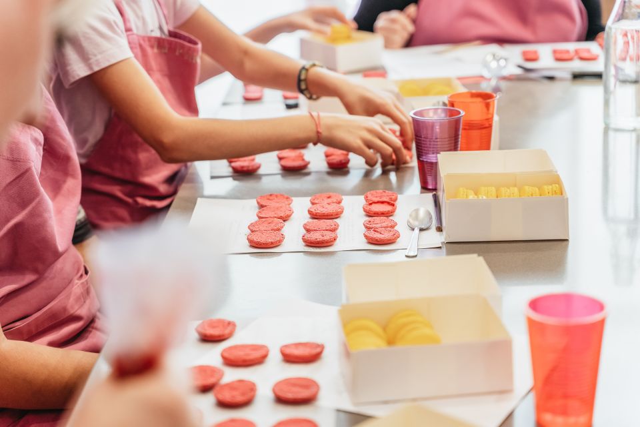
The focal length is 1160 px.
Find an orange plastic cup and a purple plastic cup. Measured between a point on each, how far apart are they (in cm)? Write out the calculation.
Orange plastic cup: pixel (475, 118), depth ≈ 163.1 cm
Purple plastic cup: pixel (435, 139), depth ≈ 155.9 cm
Offset in the image plane ≈ 7.3 cm
Depth offset = 163.1 - 155.9 = 7.2 cm
Distance = √(offset in the image plane² + depth offset²) = √(7.3² + 7.2²) = 10.3 cm
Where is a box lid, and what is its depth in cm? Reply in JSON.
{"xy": [419, 278], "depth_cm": 118.7}
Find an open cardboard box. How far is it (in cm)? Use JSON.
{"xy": [435, 363], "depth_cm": 106.7}
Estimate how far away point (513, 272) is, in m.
1.317
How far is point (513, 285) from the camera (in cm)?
128.7
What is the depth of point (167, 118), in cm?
170.3
